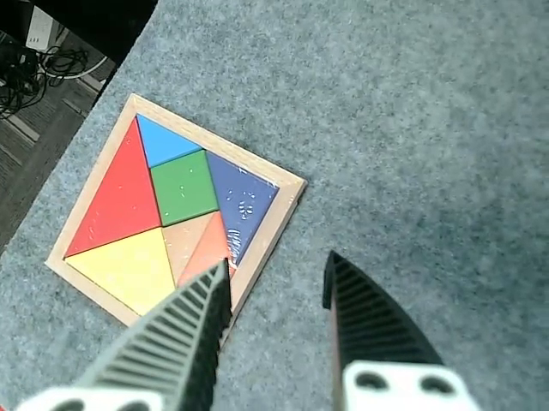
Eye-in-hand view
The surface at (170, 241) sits 21.4 cm from the camera.
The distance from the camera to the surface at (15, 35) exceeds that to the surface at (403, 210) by 85.4 cm.
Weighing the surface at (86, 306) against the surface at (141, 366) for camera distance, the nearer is the surface at (141, 366).
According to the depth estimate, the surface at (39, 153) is 115.6 cm from the camera.
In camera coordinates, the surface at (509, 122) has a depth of 18.1 cm.
